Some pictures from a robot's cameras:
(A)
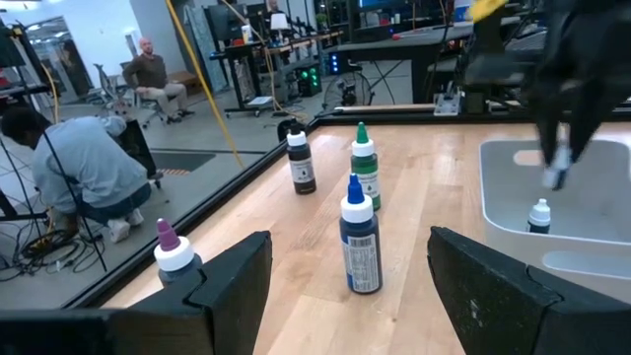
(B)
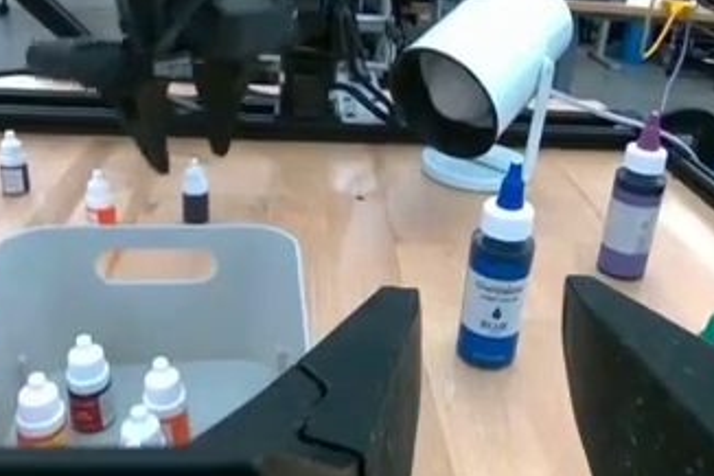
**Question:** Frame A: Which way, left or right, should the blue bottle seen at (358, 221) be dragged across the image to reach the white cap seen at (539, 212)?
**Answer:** Right.

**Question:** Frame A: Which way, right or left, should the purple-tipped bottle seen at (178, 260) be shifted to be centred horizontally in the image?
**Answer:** Right.

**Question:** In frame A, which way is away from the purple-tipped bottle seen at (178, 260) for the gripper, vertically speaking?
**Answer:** Up.

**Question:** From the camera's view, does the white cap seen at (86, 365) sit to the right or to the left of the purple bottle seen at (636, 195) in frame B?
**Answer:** Left.

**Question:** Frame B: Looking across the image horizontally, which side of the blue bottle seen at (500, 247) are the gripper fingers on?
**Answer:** Left.

